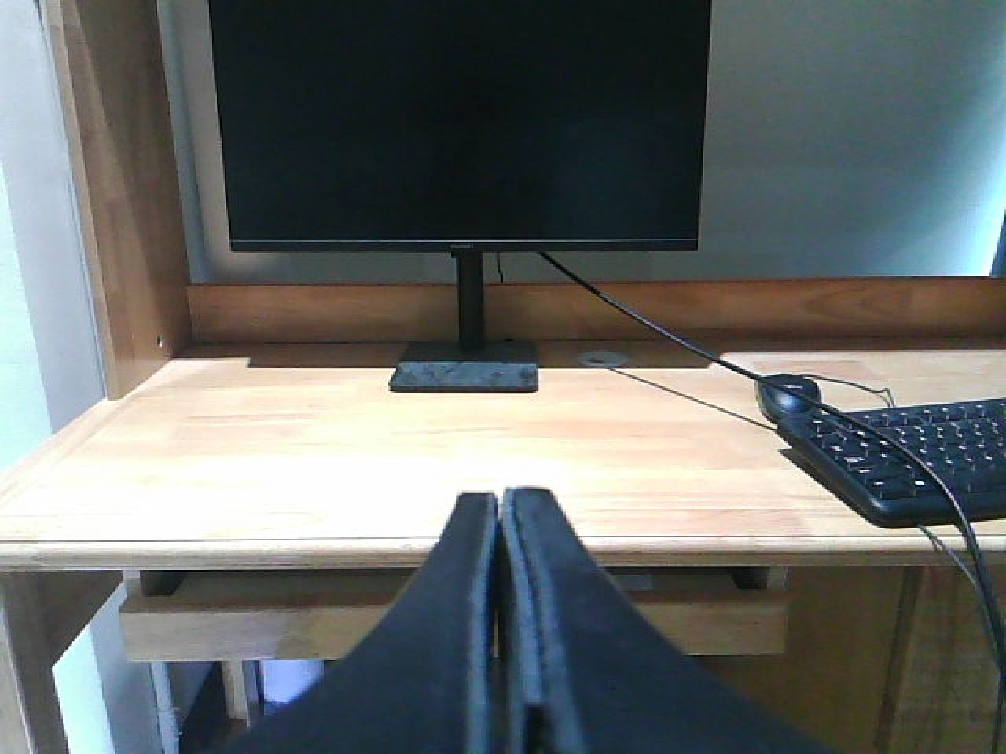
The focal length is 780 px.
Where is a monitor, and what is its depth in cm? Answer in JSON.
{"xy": [459, 118], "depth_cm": 88.4}
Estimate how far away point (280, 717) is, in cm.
6.3
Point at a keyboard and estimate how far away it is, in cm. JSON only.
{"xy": [958, 446], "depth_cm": 69.3}
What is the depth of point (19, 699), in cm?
65.9
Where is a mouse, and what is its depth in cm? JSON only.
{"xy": [786, 391], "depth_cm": 82.2}
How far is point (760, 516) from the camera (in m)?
0.65
